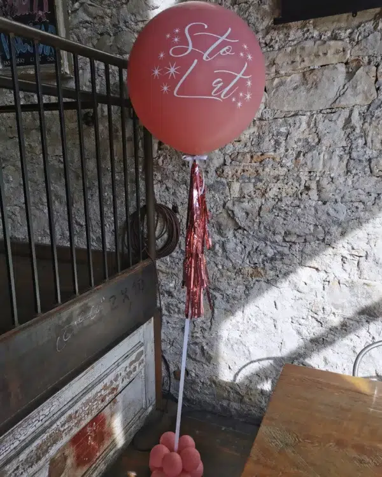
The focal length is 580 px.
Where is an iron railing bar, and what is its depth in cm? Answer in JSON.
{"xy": [25, 172], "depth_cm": 203.3}
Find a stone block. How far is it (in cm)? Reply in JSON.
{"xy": [323, 88], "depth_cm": 253.5}
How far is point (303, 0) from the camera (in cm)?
244.7
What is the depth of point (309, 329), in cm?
277.0
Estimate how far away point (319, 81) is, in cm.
253.4
